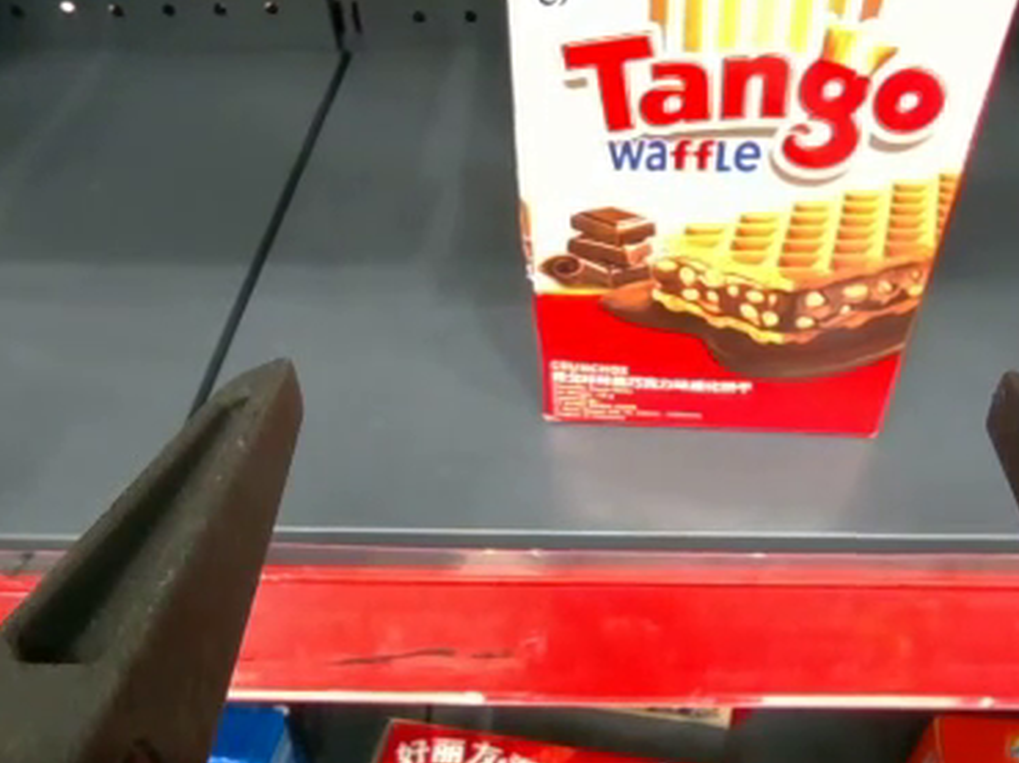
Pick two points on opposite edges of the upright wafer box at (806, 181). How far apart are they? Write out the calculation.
True span ≈ 9.7 cm
Edges: (519, 181), (962, 181)
Span in pixels = 962 - 519 = 443 px
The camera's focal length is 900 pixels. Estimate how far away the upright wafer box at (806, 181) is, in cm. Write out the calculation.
Depth = focal length × true span / span in pixels = 900 × 9.7 / 443 = 19.7 cm
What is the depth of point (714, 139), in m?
0.191
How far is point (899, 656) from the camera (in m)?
0.231
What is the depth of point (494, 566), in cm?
23.5
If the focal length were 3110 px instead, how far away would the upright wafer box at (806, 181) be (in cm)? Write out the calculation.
Depth = focal length × true span / span in pixels = 3110 × 9.7 / 443 = 68.1 cm
